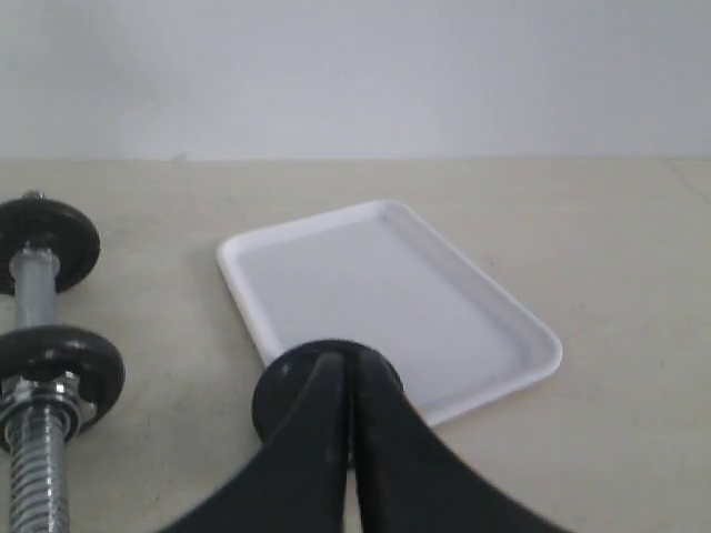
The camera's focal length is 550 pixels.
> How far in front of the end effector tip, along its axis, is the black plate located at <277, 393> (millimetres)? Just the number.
184
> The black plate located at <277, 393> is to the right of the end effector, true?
no
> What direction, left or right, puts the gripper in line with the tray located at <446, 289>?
right
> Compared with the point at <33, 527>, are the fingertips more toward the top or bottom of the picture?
top
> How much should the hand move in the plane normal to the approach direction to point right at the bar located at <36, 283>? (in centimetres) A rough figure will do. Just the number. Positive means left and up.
(22, -9)
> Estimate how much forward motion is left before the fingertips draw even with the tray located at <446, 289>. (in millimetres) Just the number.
323
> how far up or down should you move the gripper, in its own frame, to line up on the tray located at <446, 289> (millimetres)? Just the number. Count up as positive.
-129
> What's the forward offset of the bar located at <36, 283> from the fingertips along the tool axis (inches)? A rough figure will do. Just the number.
10
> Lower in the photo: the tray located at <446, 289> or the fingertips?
the fingertips
